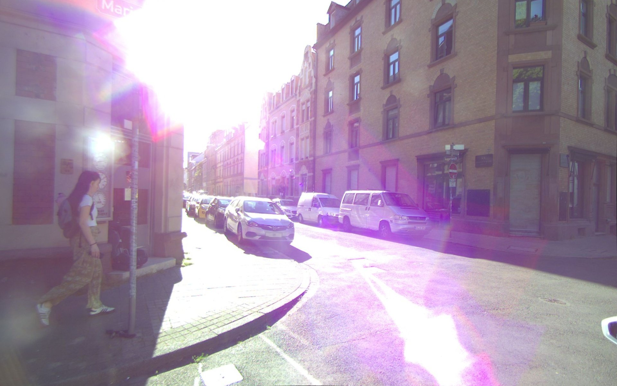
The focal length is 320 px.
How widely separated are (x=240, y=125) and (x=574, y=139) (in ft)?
156

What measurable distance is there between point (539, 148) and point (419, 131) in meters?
5.58

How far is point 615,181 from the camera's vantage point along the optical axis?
53.0ft

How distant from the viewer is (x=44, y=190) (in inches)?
173

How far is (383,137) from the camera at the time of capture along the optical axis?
19.6 meters

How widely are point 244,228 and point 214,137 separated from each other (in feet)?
238

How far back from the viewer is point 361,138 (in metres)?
21.6

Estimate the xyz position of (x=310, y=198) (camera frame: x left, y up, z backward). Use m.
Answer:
(0.02, -0.17, -18.69)

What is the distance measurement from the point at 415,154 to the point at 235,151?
44.4 m

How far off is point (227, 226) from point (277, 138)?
25.8 meters

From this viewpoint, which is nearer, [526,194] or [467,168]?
[526,194]

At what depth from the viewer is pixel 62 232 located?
3.46 m

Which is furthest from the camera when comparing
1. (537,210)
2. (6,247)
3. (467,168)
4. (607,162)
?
(607,162)

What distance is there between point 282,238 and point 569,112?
12.7 m

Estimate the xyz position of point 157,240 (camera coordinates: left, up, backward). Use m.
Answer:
(3.07, -0.86, -6.35)

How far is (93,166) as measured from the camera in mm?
4780

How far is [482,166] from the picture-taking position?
13.5 m

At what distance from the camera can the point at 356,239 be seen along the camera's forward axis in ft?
36.7

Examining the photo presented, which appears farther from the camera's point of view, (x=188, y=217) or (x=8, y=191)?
(x=188, y=217)

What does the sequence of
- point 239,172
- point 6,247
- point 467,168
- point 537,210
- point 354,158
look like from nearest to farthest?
point 6,247 → point 537,210 → point 467,168 → point 354,158 → point 239,172

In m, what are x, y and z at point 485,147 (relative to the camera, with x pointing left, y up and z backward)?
(-7.35, 1.92, -13.33)

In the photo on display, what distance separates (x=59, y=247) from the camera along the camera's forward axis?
135 inches
